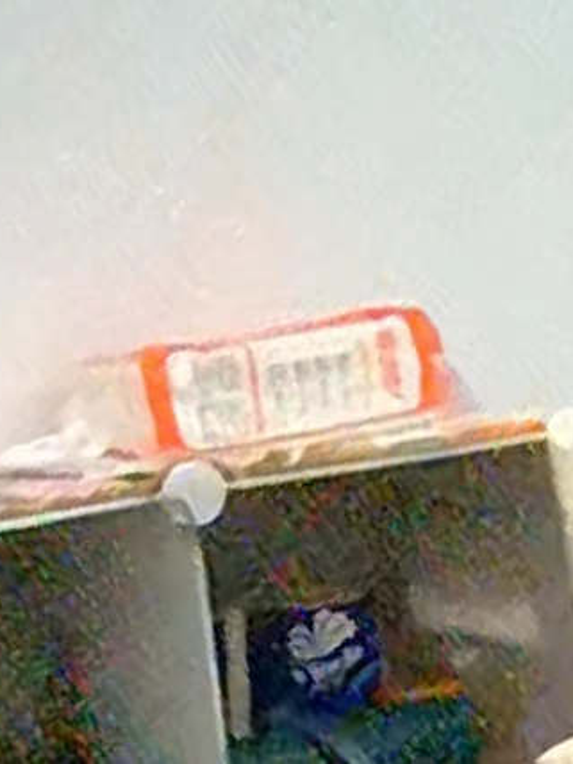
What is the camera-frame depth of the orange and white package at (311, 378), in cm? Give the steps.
Edges: (145, 402), (443, 351)
Physical size parallel to the image plane: about 21.2 cm
Size in the image = sqrt((443 - 145)^2 + (402 - 351)^2) = 302 px
Focal length: about 1390 px
Depth = focal length * physical size / size in the image = 1390 * 21.2 / 302 = 97.6 cm
